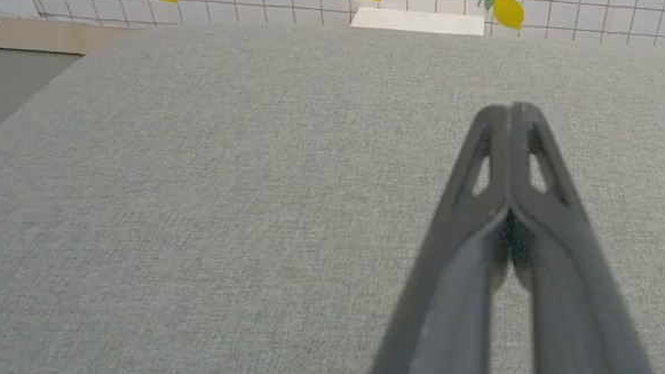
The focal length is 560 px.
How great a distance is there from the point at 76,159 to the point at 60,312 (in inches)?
4.33

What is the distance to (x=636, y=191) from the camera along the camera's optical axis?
27.8cm

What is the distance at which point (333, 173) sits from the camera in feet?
1.047

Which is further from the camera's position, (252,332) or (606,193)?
(606,193)

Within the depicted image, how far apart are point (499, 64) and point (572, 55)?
61 mm

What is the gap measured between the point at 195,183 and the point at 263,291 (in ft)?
0.283

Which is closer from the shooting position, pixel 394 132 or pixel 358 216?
pixel 358 216

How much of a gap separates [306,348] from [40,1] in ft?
3.575

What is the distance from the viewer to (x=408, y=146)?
32.9 centimetres

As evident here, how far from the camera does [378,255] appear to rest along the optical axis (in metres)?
0.272

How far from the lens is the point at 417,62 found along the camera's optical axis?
1.334ft

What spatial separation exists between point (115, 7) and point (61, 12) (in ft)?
0.349

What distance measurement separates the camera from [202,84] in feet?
1.348

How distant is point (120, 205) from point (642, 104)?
0.310 metres

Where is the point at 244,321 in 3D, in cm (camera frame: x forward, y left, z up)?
(25.8, 3.3, -5.3)

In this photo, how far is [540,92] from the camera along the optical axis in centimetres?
36.1

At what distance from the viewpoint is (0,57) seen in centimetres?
121.1

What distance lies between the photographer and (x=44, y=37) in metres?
1.176

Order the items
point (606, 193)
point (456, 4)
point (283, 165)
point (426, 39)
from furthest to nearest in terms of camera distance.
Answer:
point (456, 4) > point (426, 39) > point (283, 165) > point (606, 193)

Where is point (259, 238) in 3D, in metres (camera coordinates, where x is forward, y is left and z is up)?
(0.291, 0.033, -0.023)

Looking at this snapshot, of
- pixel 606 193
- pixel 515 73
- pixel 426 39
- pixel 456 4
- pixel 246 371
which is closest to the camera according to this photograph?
pixel 246 371

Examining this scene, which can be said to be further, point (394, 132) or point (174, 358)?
point (394, 132)

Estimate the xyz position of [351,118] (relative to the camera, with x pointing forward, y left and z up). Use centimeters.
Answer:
(35.8, -1.1, 4.3)
